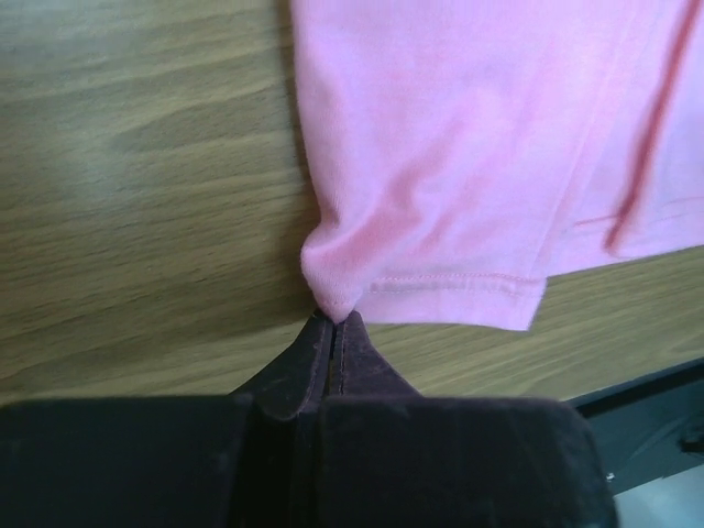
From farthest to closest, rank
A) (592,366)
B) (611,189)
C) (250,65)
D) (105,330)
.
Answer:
(592,366)
(611,189)
(105,330)
(250,65)

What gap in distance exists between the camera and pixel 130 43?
0.319 feet

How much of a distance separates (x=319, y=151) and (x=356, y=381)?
0.221 feet

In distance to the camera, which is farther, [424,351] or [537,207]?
[424,351]

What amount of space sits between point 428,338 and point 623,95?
11.2 centimetres

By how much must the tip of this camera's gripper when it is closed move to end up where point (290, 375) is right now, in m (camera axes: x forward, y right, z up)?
(-0.062, -0.007, -0.005)

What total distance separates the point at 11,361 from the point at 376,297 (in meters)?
0.118

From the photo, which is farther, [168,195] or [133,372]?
[133,372]

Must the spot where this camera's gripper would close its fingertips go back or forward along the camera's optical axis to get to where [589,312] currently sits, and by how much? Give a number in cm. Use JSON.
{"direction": "forward", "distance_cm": 5.5}

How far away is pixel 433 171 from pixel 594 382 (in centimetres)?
18.2

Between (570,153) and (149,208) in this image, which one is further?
(570,153)

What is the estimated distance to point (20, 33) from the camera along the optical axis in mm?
91

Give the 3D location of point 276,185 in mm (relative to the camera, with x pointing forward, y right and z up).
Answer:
(126, -23, 25)

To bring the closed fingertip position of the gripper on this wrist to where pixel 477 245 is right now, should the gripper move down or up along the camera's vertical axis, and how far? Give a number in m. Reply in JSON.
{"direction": "up", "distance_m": 0.025}

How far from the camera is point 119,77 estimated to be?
0.100 meters

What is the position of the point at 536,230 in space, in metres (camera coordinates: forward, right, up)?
(0.160, 0.068, 0.015)

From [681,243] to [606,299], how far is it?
0.039 metres

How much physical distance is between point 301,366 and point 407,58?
0.085 meters

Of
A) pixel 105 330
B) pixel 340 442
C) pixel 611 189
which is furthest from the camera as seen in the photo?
pixel 611 189

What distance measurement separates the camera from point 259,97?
0.111m

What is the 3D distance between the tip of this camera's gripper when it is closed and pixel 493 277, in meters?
0.063

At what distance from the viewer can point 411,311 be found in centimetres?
16.5

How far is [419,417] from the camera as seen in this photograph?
33 millimetres

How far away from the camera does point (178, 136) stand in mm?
111

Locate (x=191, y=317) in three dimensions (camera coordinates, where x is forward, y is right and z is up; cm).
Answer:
(14.2, -5.4, -1.6)

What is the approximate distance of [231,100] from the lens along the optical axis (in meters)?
0.110

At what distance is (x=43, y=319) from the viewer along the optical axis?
0.127m
